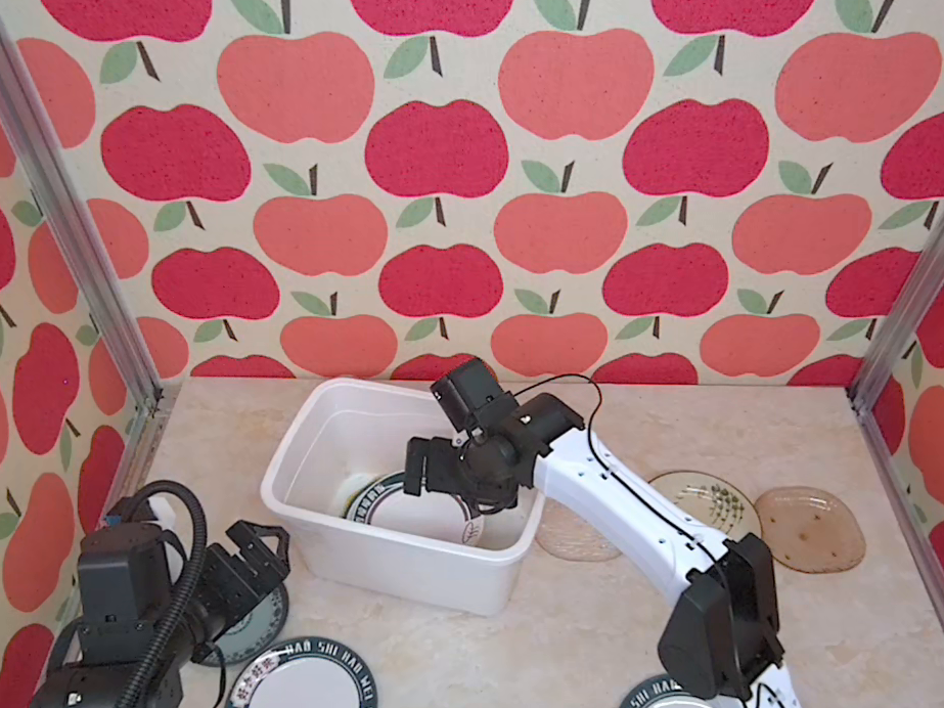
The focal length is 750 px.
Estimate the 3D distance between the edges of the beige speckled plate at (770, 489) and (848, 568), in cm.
14.8
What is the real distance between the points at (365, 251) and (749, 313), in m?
0.60
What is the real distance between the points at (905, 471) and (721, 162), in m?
0.56
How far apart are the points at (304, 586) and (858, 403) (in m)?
0.95
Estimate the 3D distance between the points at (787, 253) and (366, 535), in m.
0.73
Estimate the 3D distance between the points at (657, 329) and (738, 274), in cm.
14.7
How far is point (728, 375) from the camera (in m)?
1.26
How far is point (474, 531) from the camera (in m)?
1.01
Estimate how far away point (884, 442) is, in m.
1.23
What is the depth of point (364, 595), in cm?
99.5
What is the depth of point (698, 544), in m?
0.62
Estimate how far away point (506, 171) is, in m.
1.00
